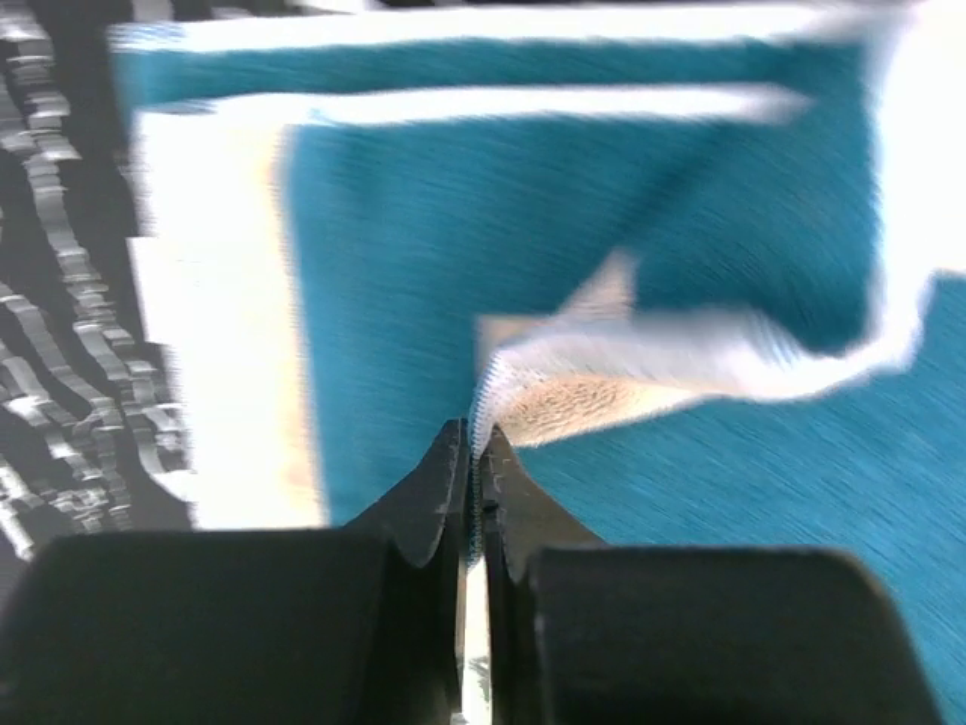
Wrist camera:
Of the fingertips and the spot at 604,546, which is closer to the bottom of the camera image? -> The spot at 604,546.
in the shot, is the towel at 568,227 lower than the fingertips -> No.
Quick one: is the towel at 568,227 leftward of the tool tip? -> No.
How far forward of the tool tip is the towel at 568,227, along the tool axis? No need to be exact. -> 4 centimetres.
